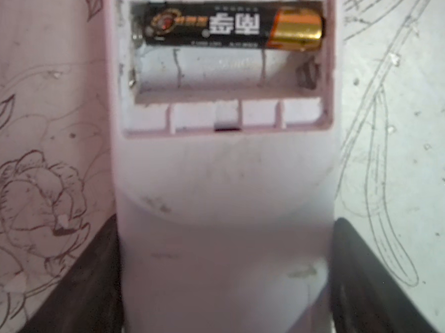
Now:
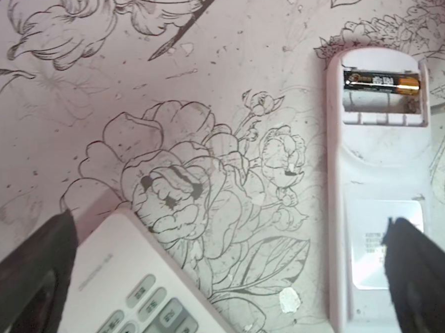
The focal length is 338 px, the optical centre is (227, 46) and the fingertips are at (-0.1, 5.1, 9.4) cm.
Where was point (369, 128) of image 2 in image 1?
[189, 143]
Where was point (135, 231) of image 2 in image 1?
out of view
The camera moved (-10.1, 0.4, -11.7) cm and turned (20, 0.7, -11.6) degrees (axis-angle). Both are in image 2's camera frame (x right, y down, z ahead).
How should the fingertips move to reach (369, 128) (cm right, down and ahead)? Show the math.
In image 1: (189, 143)
Lens distortion: small
With the camera's turn undone = (189, 143) rotated by (-20, -0.7, 11.6) degrees = (142, 278)
Disparity in x = 142 − 369 = -227 px
Pixels from centre = 142 − 227 = -85 px
Depth = (focal length × move right − pixels from centre × move ahead) ÷ disparity = (338 × (-10.1) − (-85) × (-11.7)) ÷ (-227) = (-3413.8 − 994.5) ÷ (-227) = -4408.3 ÷ (-227) = 19.4 cm
Right of the camera ≈ 8.2 cm
Down from the camera ≈ 4.4 cm
Offset = (right, down, depth) − fingertips = (8.2, 4.4, 19.4) − (-0.1, 5.1, 9.4) = (8.3, -0.7, 10.0) cm
Between the fingers? no
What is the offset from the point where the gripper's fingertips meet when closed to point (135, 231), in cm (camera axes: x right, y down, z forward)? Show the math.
In image 1: out of view, so can't triangulate
Estimated depth ≈ 17.1 cm
Right of the camera ≈ -4.6 cm
Down from the camera ≈ 8.8 cm
Offset = (right, down, depth) − fingertips = (-4.6, 8.8, 17.1) − (-0.1, 5.1, 9.4) = (-4.5, 3.7, 7.7) cm
Between the fingers? no
